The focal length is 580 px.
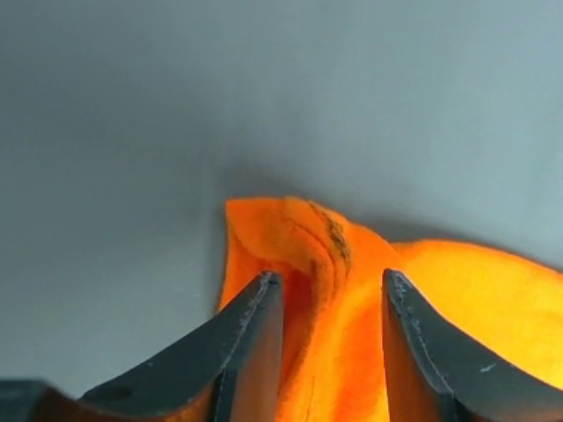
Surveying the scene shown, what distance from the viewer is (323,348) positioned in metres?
0.166

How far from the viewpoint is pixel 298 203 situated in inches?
6.72

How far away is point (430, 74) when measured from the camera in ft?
0.641

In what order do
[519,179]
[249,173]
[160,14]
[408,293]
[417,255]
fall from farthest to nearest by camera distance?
[519,179] > [417,255] > [249,173] > [160,14] > [408,293]

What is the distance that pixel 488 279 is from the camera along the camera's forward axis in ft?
0.721

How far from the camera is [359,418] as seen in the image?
0.176 meters

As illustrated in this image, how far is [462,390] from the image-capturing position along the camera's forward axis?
7.2 centimetres

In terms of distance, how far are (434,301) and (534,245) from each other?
7.1 cm

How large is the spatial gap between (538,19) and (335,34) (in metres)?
0.096

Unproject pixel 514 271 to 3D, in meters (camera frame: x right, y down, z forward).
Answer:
(0.095, 0.025, 0.228)

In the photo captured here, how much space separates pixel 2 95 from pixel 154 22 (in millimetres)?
40

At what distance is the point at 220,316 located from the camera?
111mm

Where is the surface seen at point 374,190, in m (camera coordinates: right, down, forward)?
(0.032, -0.007, 0.195)

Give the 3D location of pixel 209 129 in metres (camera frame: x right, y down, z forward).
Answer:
(-0.019, -0.022, 0.161)

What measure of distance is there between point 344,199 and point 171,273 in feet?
0.199

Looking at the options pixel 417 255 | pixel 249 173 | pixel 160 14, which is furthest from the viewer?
pixel 417 255

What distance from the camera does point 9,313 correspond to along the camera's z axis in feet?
0.483

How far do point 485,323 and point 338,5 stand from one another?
0.136 m

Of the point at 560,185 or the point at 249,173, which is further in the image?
the point at 560,185

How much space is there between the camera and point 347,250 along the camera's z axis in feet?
0.549

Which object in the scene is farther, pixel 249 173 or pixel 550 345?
pixel 550 345

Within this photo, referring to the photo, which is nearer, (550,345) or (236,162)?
(236,162)

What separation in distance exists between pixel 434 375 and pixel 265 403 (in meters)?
0.038
